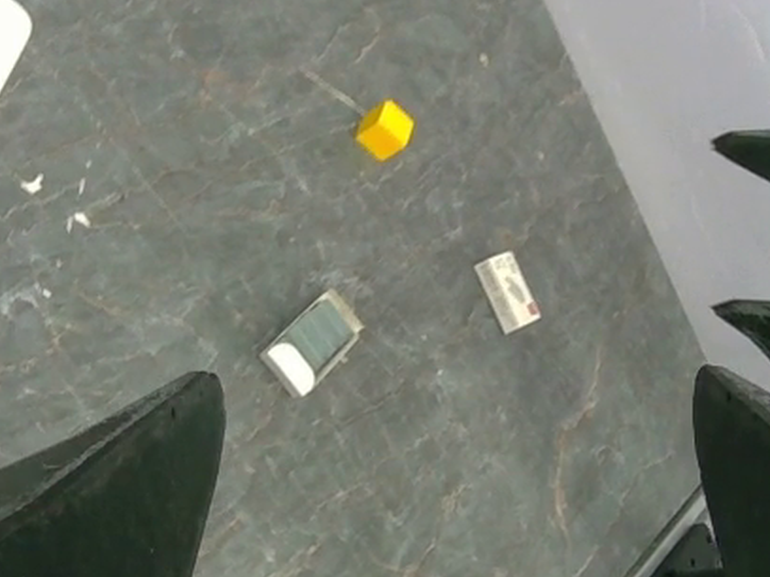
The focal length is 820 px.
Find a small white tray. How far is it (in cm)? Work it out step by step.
Pixel: (312, 342)
Edges: (292, 320), (335, 366)
Apparent span = sqrt((335 - 292)^2 + (366 - 320)^2) = 63 px
Actual span: about 3.4 cm
Distance from the camera = focal length * actual span / apparent span = 820 * 3.4 / 63 = 44.3 cm
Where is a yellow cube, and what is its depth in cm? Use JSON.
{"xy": [385, 129], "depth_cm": 53.4}
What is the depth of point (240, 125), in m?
0.472
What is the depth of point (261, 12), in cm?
52.0
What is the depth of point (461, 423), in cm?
52.3
